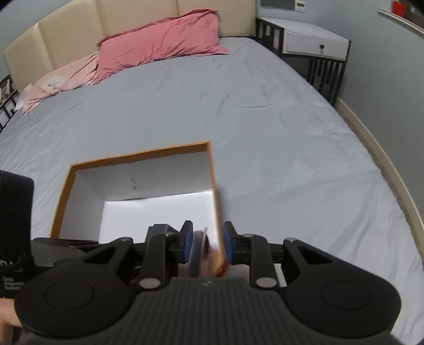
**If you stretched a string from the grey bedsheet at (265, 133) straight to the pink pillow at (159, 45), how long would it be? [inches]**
Approx. 30.4 inches

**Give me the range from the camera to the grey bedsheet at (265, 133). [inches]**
Approx. 16.8 inches

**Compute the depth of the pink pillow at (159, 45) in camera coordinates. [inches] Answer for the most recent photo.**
Approx. 31.4 inches

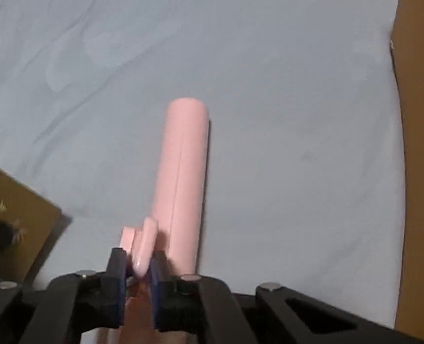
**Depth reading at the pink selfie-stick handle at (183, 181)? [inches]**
Approx. 7.8 inches

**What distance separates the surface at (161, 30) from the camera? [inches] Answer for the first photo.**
Approx. 31.7 inches

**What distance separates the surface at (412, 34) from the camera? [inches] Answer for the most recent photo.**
Approx. 7.2 inches

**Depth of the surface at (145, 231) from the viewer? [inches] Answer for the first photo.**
Approx. 11.8 inches

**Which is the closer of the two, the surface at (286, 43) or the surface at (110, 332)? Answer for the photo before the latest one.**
The surface at (110, 332)

